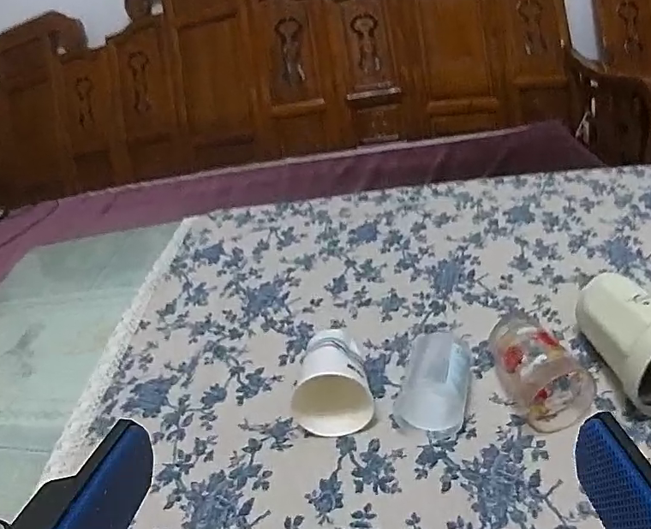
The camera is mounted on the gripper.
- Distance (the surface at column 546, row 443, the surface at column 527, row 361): 73mm
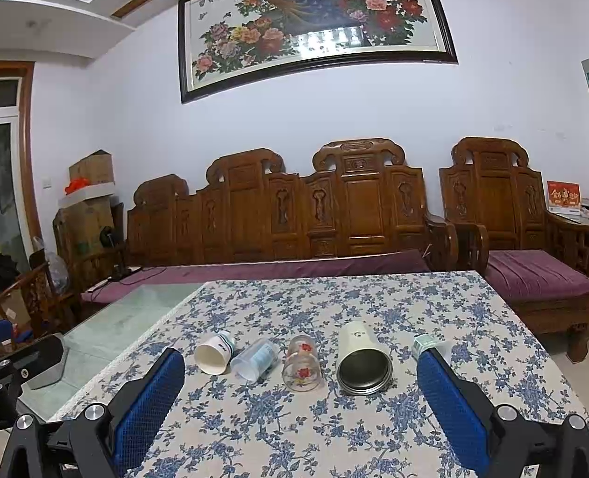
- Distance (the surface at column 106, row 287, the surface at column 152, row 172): 928mm
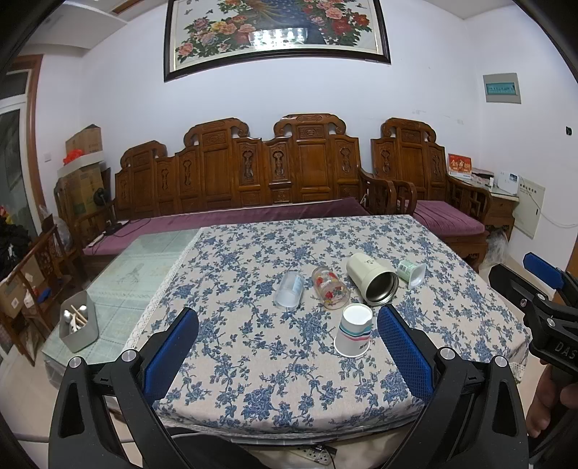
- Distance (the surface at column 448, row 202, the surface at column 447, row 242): 654mm
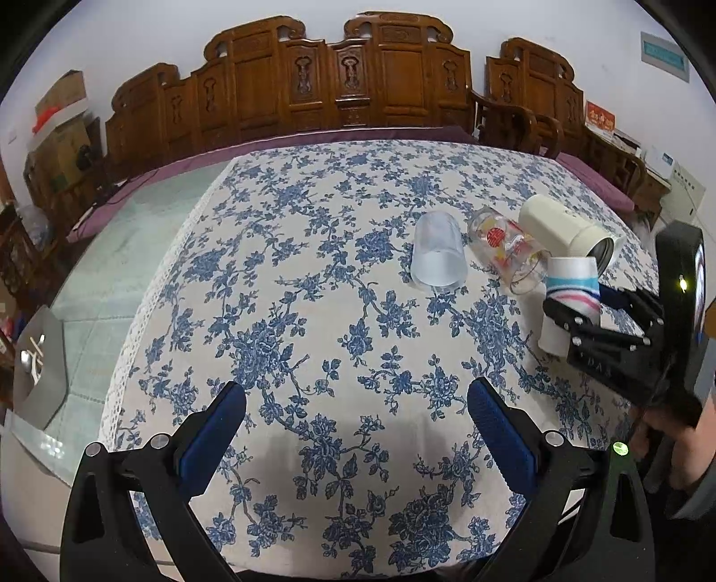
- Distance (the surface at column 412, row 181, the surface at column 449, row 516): 498mm
